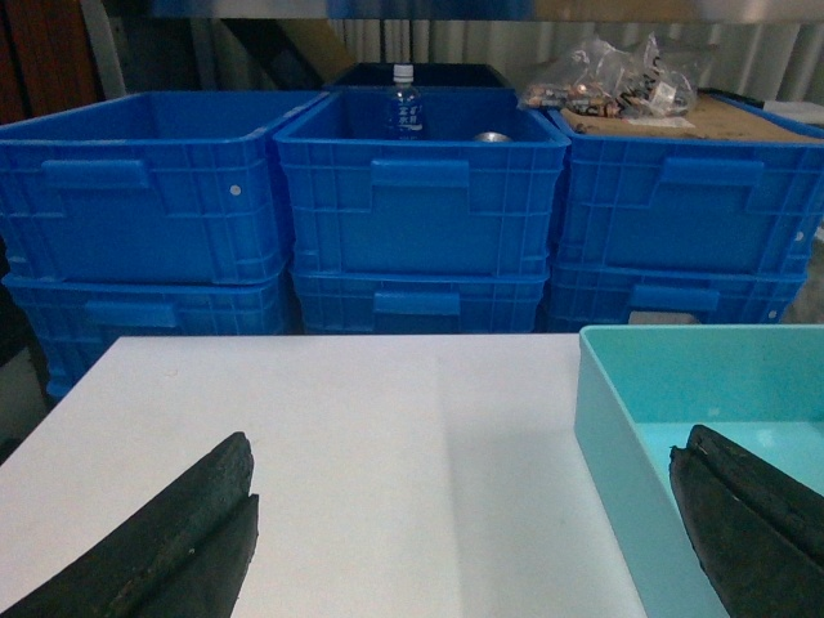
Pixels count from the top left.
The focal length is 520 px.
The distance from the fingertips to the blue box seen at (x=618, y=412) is 271 mm.
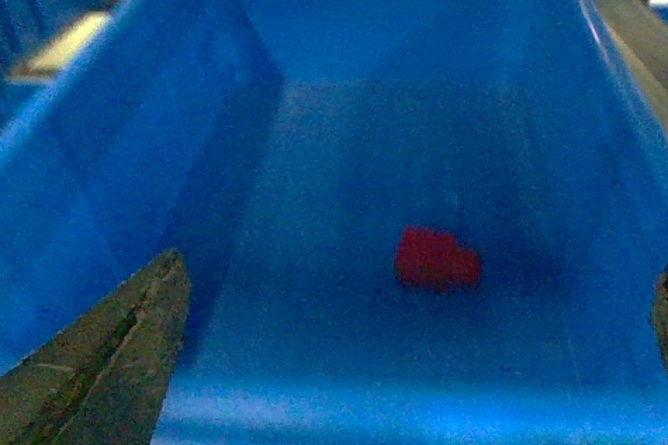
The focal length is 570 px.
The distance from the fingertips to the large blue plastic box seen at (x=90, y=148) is 288 mm.
